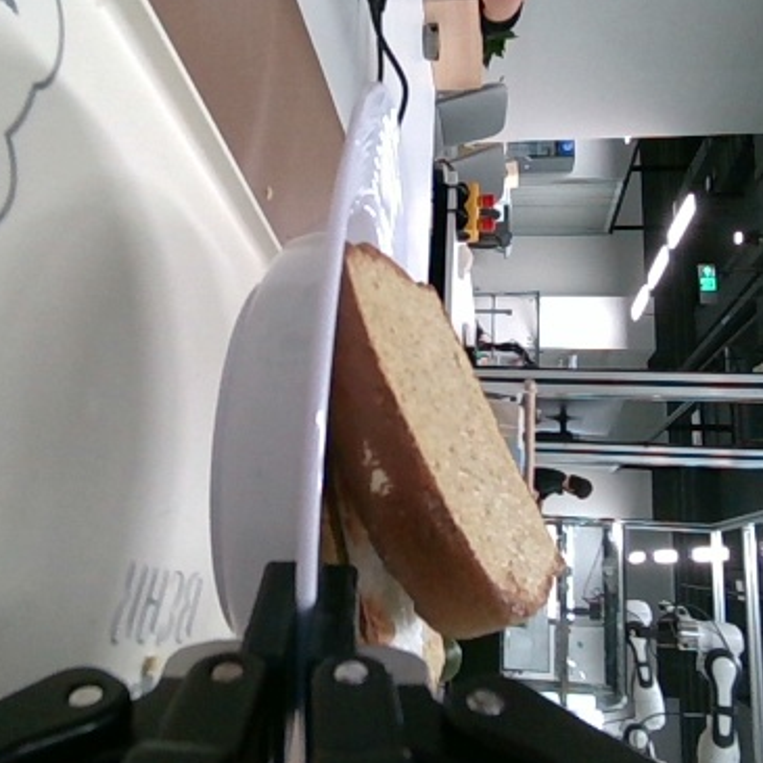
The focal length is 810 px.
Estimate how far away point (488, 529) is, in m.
0.17
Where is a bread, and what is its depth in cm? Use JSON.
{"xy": [429, 475], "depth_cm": 16.4}
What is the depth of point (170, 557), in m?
0.34
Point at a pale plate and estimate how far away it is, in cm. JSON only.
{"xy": [276, 371], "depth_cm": 16.3}
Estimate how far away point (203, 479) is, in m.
0.37
